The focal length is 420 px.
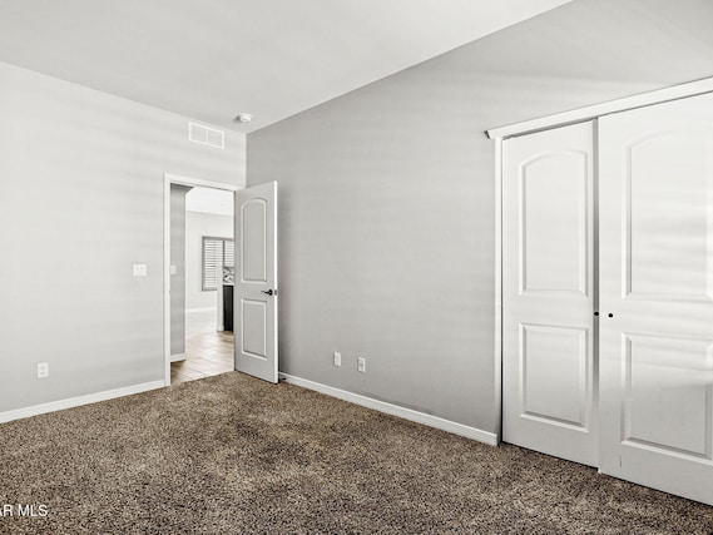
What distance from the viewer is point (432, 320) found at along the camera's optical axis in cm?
311

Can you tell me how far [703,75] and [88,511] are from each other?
3.64 m

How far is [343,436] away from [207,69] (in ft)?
9.61

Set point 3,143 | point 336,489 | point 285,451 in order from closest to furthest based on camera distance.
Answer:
point 336,489 < point 285,451 < point 3,143

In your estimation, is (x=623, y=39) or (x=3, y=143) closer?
(x=623, y=39)

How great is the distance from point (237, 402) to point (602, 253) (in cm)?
300

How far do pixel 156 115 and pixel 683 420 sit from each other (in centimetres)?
465

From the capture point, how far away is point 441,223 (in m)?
3.06

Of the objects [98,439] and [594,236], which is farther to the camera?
[98,439]

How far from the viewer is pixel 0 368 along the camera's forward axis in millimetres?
3189

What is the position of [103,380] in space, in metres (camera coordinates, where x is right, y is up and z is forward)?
(-2.23, -0.99, 3.75)

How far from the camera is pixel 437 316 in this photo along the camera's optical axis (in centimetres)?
308

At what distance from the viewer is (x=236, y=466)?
2459mm

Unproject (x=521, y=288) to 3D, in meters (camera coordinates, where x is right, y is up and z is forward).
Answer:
(1.07, -0.14, 2.71)

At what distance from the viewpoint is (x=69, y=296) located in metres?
3.54

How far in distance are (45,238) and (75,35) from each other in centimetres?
156

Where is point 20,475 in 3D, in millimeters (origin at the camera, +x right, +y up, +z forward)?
(-1852, -1148, 2352)

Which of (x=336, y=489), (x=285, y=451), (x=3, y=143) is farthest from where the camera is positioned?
(x=3, y=143)

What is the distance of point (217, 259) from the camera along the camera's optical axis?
11.4 m

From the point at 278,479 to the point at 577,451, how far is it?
68.6 inches

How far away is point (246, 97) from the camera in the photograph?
3.81 m

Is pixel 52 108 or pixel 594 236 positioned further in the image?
pixel 52 108

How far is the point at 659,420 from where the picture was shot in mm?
2192
